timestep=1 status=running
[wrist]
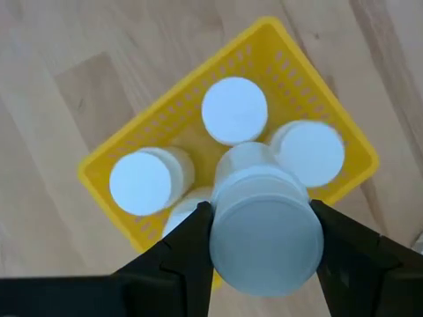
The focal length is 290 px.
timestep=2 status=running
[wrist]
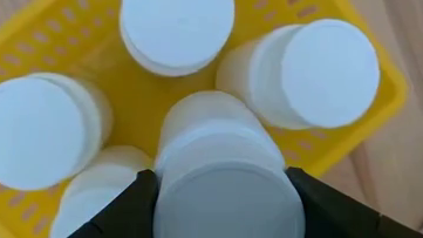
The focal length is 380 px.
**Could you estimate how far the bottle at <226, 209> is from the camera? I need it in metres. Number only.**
0.087

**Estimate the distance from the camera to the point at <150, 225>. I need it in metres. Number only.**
0.083

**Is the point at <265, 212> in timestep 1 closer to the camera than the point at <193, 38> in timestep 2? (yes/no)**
yes

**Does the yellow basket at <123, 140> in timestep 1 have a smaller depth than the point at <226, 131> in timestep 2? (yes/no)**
no

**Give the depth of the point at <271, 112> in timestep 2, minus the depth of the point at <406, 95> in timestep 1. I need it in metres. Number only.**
-0.073

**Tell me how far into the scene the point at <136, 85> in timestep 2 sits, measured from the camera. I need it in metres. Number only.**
0.184

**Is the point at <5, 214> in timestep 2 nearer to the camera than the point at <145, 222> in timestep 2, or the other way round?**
point at <145, 222> in timestep 2

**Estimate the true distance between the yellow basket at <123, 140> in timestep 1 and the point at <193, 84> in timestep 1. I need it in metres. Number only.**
0.054

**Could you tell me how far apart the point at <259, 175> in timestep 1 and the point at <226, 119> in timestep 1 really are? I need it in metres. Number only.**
0.059

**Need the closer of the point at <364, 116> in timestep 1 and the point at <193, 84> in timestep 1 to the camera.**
point at <193, 84> in timestep 1

